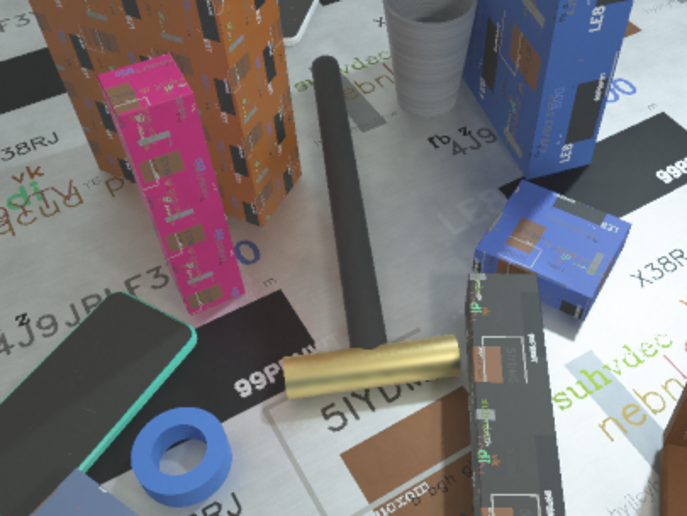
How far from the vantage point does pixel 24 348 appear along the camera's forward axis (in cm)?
53.6

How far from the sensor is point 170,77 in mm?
424

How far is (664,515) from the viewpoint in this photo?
0.424 m

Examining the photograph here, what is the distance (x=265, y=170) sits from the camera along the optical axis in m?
0.565

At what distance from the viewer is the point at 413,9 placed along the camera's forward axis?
0.643 meters

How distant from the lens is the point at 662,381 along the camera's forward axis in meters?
0.489

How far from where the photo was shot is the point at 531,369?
1.496 feet

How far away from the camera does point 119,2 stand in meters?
0.481
